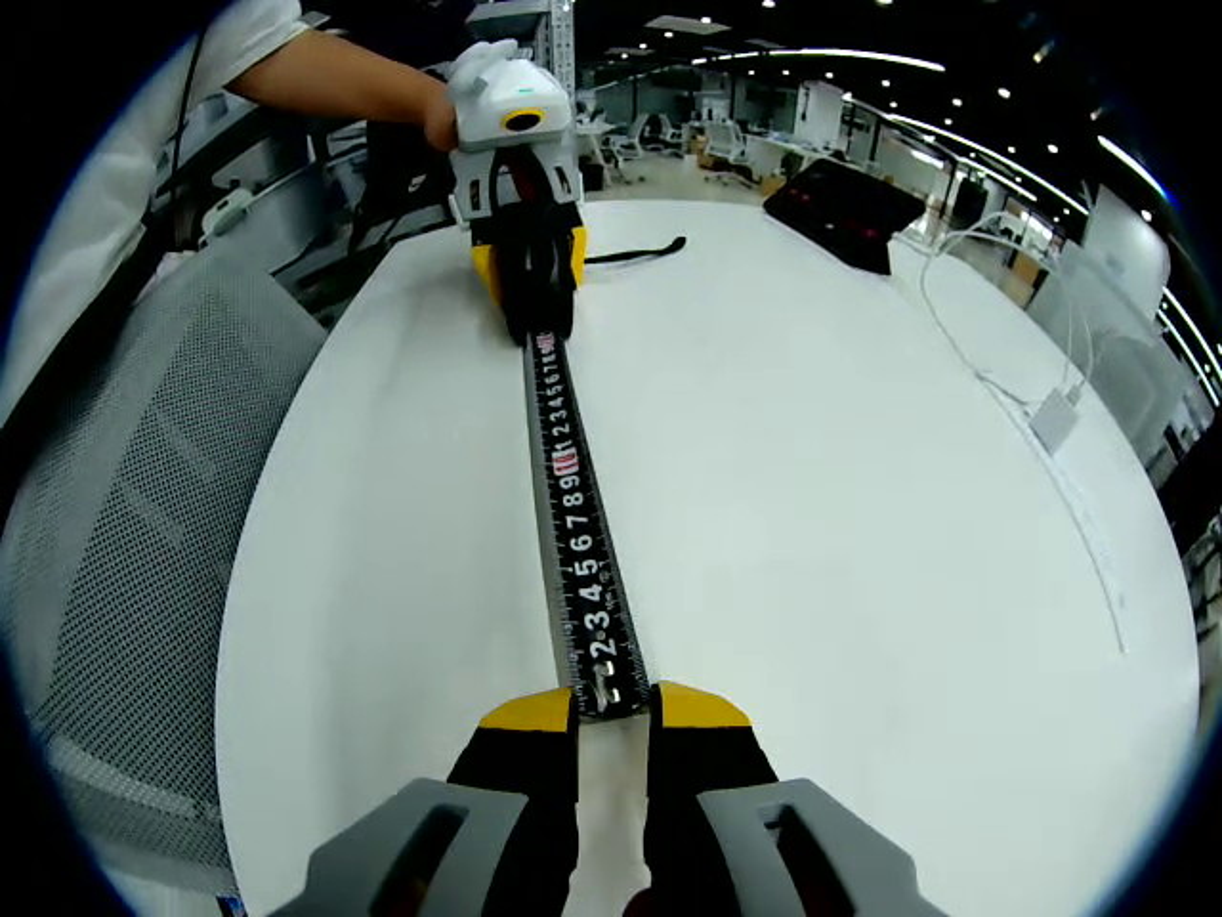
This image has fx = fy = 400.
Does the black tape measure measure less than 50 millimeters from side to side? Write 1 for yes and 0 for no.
1
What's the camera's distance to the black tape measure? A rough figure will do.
129 millimeters.
